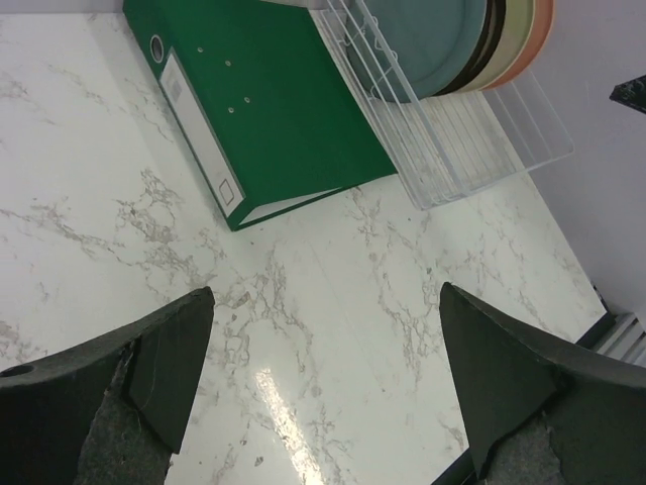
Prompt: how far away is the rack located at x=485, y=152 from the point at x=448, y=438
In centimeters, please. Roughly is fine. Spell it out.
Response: fifty centimetres

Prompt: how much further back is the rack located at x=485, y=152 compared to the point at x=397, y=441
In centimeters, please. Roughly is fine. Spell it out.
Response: twenty-six centimetres

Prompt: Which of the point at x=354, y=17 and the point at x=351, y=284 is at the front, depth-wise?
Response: the point at x=351, y=284

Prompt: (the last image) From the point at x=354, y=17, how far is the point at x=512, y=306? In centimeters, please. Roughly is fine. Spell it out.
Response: fifty-two centimetres

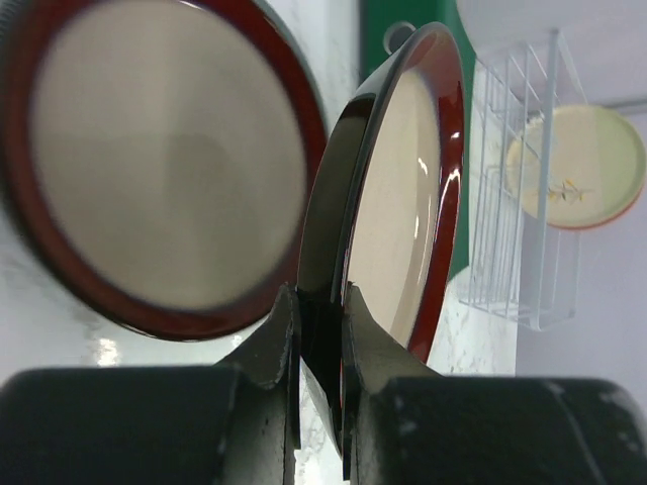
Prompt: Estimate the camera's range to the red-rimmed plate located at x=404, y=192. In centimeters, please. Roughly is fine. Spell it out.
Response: twenty-three centimetres

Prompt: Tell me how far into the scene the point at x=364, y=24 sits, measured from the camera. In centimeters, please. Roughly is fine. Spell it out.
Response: thirty-seven centimetres

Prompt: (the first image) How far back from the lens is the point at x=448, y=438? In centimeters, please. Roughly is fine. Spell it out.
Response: fifty-one centimetres

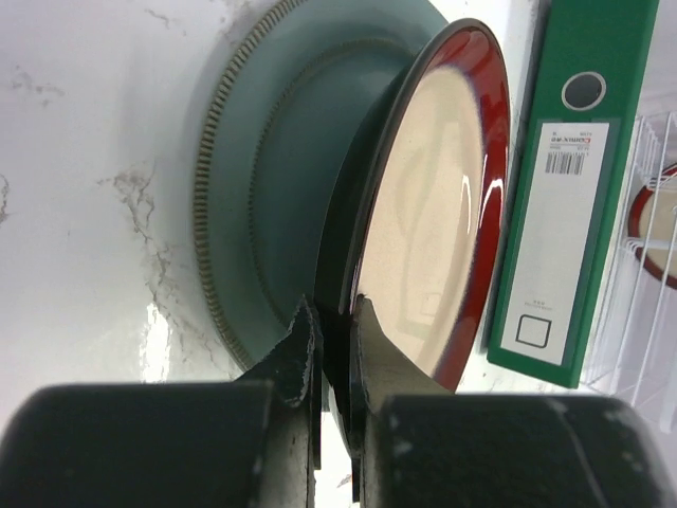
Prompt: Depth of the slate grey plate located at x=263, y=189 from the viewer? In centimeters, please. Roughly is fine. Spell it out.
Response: eighteen centimetres

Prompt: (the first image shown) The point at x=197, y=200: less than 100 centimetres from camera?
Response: yes

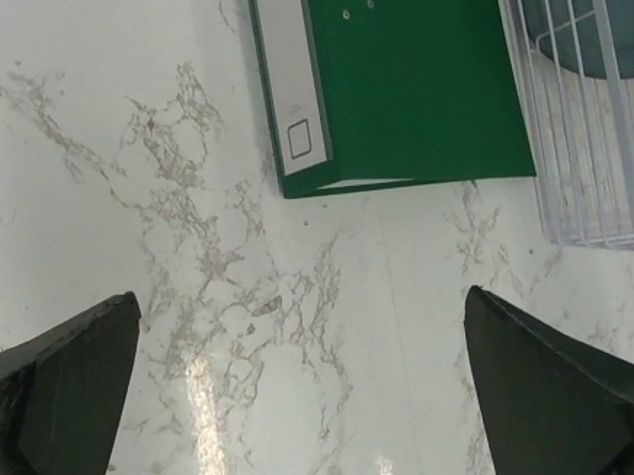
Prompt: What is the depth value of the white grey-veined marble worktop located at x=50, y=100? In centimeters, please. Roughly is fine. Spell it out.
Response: thirty-six centimetres

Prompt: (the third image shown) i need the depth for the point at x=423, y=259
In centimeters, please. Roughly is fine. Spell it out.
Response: twenty-two centimetres

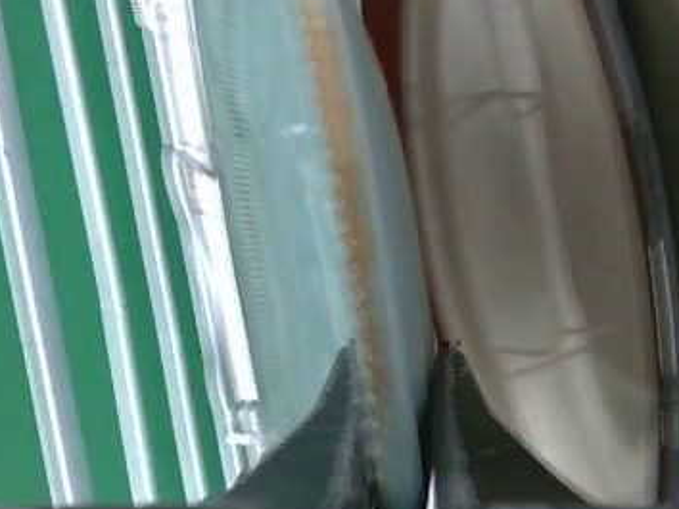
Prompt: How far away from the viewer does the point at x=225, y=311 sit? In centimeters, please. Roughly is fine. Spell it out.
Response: thirty centimetres

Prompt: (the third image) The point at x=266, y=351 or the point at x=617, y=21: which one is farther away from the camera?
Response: the point at x=617, y=21

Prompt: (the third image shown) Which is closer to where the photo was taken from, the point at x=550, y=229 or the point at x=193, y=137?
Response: the point at x=193, y=137

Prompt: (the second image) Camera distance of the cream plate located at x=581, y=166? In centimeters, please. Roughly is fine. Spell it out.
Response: sixty-seven centimetres

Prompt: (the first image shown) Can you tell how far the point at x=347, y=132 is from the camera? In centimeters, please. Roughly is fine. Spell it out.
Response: fifty-seven centimetres

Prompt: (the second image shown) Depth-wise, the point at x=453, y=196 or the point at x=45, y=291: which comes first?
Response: the point at x=45, y=291

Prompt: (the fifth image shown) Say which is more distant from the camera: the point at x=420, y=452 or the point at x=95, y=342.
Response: the point at x=95, y=342

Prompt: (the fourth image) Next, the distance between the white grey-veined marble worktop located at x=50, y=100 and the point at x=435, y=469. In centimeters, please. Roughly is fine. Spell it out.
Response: forty centimetres

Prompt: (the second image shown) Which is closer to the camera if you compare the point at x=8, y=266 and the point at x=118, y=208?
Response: the point at x=8, y=266

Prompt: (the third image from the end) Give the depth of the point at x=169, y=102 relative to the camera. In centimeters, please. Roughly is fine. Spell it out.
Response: sixteen centimetres

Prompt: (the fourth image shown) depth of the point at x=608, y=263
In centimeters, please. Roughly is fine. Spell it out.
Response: sixty-two centimetres

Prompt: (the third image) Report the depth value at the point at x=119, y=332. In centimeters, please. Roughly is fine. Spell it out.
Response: sixteen centimetres

